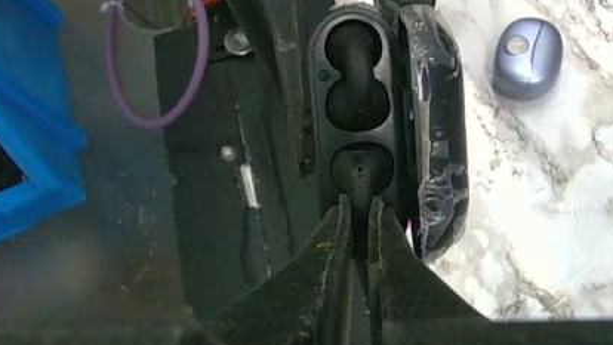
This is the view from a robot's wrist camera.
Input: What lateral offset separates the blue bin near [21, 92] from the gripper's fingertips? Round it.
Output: Left by 24 cm
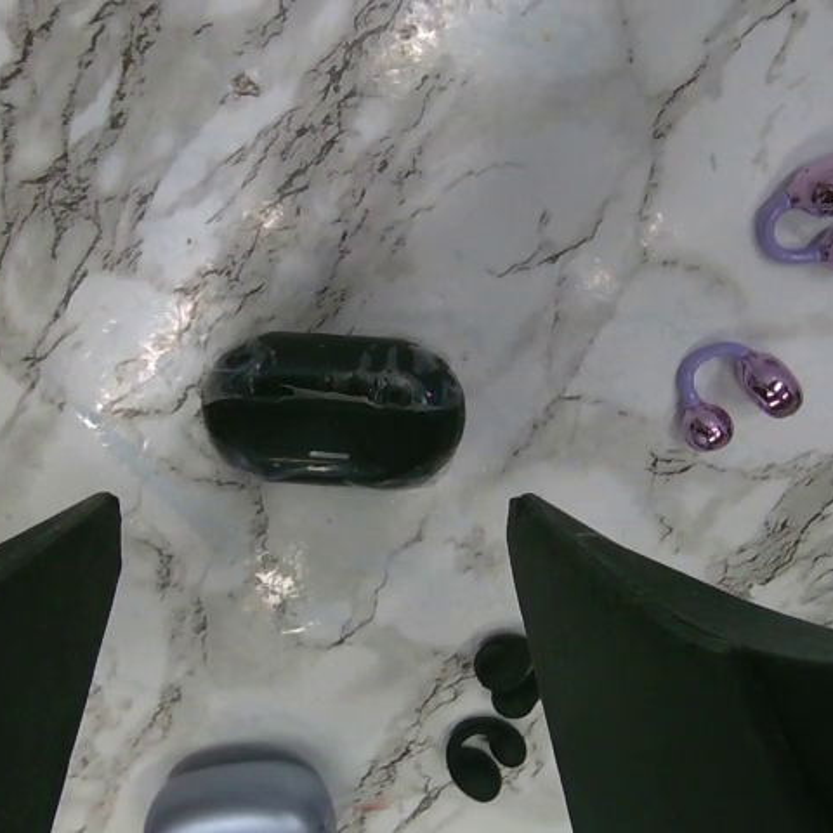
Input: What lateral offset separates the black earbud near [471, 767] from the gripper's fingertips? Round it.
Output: Right by 5 cm
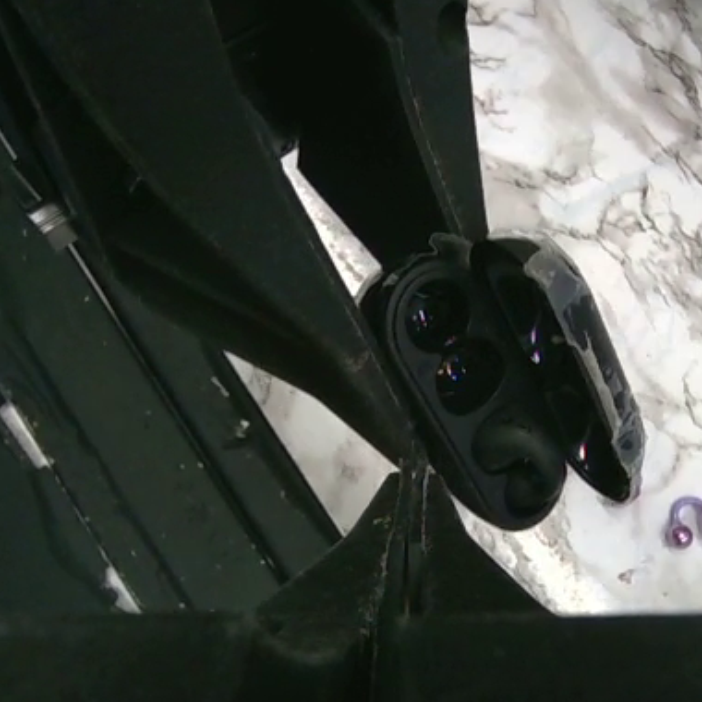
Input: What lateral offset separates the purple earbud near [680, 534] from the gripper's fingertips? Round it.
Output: Right by 13 cm
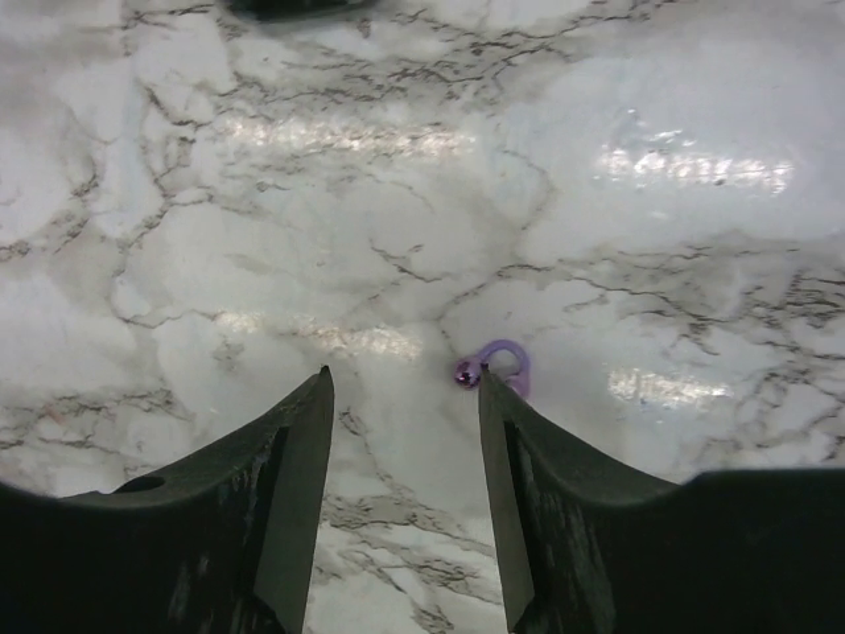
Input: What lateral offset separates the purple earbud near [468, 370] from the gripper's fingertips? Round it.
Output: Right by 2 cm
